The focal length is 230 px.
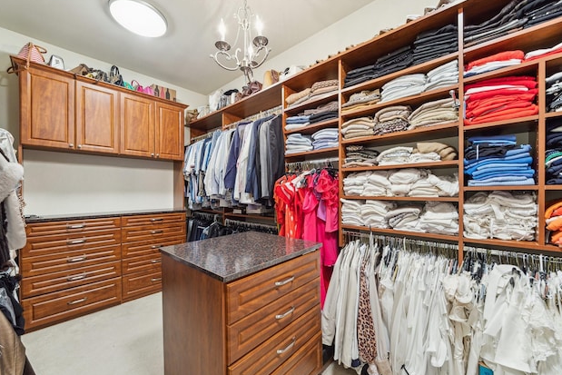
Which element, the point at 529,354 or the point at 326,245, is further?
the point at 326,245

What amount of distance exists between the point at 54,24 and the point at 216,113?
167cm

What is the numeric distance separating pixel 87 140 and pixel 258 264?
103 inches

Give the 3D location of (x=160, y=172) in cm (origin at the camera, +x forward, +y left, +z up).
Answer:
(345, 181, 23)

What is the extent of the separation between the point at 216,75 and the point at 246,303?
3173 millimetres

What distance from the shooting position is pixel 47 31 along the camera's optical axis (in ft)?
7.76

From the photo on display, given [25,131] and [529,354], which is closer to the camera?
[529,354]

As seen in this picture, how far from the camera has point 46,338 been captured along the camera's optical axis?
6.53 feet

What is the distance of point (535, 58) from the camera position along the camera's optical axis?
3.80 feet

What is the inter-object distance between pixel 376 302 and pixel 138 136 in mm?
3116

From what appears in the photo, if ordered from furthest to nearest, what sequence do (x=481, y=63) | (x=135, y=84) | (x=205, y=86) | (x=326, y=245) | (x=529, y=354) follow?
(x=205, y=86)
(x=135, y=84)
(x=326, y=245)
(x=481, y=63)
(x=529, y=354)

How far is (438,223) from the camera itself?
1405 millimetres

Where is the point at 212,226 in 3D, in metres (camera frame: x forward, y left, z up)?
(2.94, 0.87, -0.50)

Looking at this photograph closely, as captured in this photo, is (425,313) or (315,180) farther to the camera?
(315,180)

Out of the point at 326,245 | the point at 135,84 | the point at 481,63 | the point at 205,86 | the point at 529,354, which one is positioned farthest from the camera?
the point at 205,86

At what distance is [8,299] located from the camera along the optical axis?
103 cm

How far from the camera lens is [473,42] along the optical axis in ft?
4.29

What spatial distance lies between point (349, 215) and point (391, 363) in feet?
3.18

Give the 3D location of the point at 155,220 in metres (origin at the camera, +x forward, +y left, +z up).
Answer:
(2.84, 1.54, -0.40)

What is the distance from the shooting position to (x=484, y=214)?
1282 millimetres

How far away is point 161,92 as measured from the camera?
3.14m

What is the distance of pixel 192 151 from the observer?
3198mm

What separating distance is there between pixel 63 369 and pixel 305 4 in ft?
11.1
